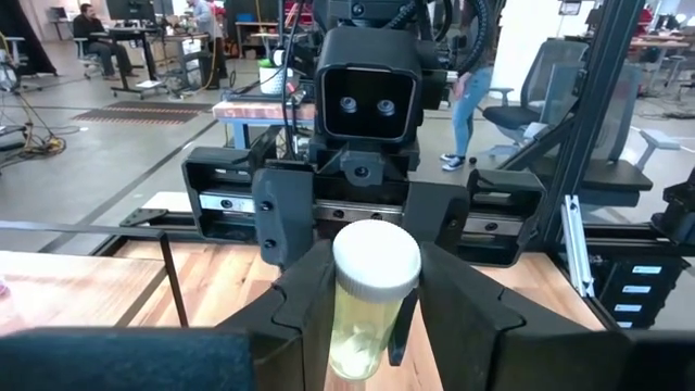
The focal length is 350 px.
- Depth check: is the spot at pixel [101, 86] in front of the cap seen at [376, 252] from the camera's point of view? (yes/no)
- No
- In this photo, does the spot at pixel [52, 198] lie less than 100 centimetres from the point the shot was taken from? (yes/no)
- No
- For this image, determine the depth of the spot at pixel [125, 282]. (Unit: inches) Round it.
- About 12 inches
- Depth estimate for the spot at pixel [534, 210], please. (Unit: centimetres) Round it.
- About 17 centimetres
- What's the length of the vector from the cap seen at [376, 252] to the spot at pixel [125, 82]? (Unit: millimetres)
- About 6282 millimetres
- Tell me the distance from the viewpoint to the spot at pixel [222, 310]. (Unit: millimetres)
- About 468 millimetres
